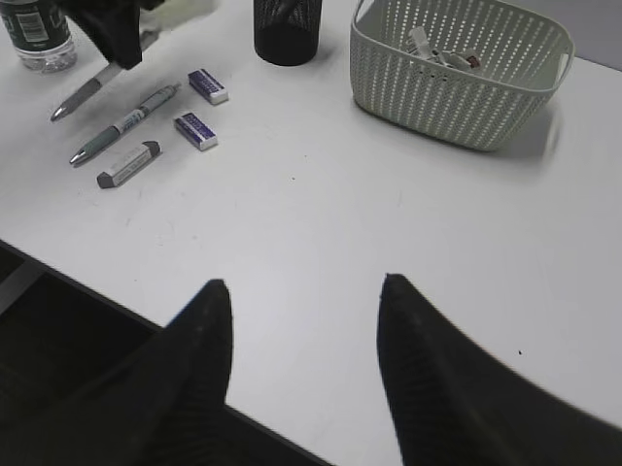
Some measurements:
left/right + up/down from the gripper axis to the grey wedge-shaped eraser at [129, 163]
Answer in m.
Left by 0.155 meters, down by 0.061 meters
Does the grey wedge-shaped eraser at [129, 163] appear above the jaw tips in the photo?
Yes
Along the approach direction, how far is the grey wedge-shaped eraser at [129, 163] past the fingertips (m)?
0.313 meters
